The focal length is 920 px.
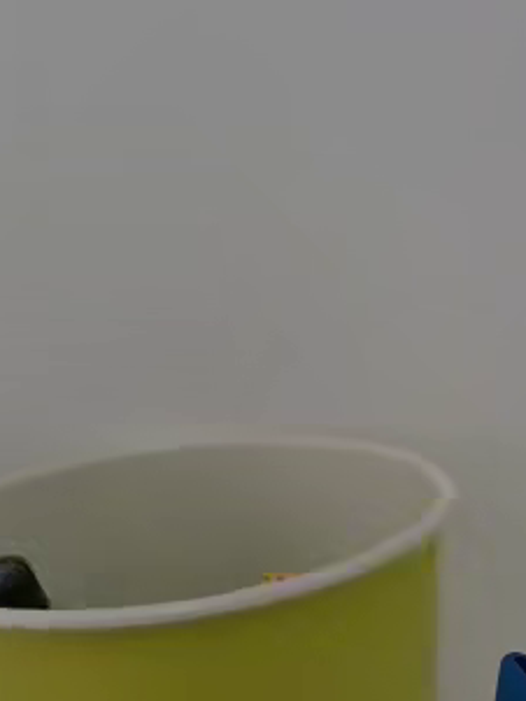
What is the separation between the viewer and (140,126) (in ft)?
1.357

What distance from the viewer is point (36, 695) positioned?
255 millimetres

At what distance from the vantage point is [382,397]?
43.5cm

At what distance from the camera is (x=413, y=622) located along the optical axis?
287mm

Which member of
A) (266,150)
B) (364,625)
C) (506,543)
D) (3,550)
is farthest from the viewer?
(506,543)

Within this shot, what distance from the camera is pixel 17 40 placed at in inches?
15.98

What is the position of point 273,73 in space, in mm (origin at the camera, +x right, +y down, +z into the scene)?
(4, -120, 412)

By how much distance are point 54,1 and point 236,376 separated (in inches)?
7.28

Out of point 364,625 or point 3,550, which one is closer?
point 364,625

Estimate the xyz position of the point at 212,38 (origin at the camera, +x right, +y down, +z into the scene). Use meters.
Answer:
(-0.023, -0.135, 0.410)

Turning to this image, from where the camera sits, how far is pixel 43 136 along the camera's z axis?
413 mm

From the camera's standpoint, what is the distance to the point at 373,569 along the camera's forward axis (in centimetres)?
26.5

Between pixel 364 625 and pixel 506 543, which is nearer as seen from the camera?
pixel 364 625

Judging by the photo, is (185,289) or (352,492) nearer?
(352,492)

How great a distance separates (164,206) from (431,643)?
22.3 centimetres

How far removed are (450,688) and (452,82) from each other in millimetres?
288

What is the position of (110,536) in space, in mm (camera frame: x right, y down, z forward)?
(-72, 88, 423)

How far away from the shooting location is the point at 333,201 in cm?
42.1

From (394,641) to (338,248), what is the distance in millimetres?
198

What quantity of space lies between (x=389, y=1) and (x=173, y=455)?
8.67 inches

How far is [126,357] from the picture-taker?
42.9 centimetres

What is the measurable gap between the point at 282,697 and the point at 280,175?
240 mm

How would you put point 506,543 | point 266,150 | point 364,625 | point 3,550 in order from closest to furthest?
point 364,625 < point 3,550 < point 266,150 < point 506,543
